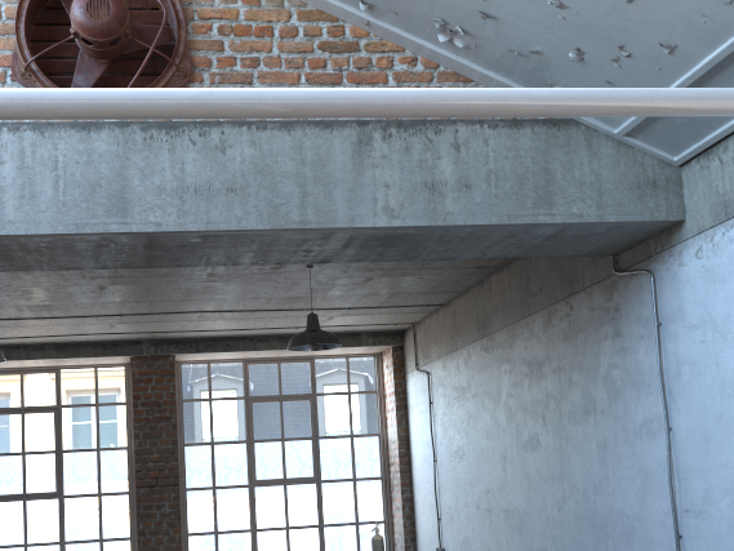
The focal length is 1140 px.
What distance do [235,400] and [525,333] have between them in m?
6.28

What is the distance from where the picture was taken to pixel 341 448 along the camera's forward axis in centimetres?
1576

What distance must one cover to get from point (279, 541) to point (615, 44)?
10595 mm

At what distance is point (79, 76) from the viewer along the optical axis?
22.9 ft

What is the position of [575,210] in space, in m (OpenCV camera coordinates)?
(1.30, -0.40, 7.16)

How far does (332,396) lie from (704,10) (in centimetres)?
1081

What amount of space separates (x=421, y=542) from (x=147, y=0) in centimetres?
922

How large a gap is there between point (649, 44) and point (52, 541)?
1136 cm

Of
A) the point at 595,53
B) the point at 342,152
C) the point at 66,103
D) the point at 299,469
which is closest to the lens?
the point at 66,103

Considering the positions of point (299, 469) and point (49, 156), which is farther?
point (299, 469)

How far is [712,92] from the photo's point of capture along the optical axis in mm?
3865

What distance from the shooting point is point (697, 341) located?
7156 millimetres

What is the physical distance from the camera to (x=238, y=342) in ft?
48.9

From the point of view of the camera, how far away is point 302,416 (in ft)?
51.7

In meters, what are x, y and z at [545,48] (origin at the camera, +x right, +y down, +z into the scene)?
(1.02, -1.29, 6.64)

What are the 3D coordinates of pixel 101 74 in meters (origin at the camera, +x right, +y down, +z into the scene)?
(-1.61, -1.22, 6.98)

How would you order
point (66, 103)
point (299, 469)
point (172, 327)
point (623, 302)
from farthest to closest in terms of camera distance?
point (299, 469), point (172, 327), point (623, 302), point (66, 103)

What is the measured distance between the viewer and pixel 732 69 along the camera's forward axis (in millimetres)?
6095

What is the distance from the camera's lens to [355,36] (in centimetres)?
722

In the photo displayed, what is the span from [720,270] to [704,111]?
3189 millimetres

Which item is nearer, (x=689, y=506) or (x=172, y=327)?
(x=689, y=506)

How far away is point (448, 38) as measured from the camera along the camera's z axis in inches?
274
